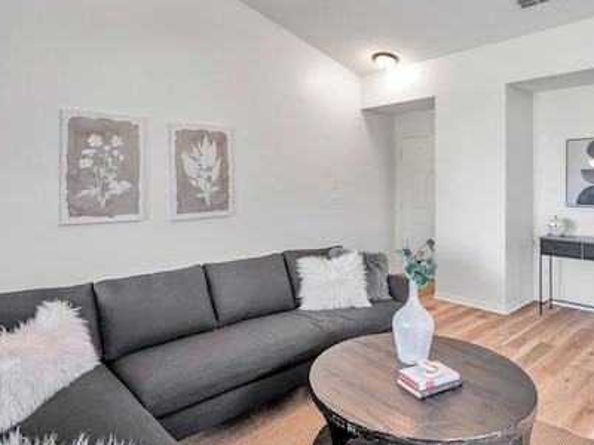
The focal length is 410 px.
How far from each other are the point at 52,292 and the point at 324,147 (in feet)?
9.61

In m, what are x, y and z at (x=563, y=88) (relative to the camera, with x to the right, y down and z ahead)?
(2.78, -1.40, 3.91)

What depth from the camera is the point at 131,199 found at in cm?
336

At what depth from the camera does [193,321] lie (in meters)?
2.82

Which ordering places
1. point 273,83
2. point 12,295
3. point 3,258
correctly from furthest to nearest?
1. point 273,83
2. point 3,258
3. point 12,295

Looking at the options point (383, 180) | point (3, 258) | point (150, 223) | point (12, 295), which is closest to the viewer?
point (12, 295)

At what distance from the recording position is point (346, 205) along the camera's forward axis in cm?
488

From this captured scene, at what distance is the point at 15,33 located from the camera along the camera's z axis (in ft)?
9.42

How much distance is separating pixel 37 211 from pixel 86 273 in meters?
0.55

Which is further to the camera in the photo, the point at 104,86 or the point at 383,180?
the point at 383,180

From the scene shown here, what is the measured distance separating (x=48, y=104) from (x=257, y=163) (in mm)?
1717

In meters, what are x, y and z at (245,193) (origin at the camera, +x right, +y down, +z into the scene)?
(-0.46, -0.29, 3.99)

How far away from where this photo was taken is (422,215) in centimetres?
544

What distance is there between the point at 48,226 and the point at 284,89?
239 cm

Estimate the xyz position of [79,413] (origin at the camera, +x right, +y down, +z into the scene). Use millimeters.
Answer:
(-886, 780, 1915)

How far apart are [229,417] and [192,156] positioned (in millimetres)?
2100

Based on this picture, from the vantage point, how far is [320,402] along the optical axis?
1.73 m

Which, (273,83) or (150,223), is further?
(273,83)

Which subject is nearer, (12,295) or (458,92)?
(12,295)

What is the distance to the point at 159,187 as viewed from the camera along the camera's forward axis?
3500 mm

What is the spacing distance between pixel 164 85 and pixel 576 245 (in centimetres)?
401

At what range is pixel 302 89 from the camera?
437cm

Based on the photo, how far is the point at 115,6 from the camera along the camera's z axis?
10.5ft
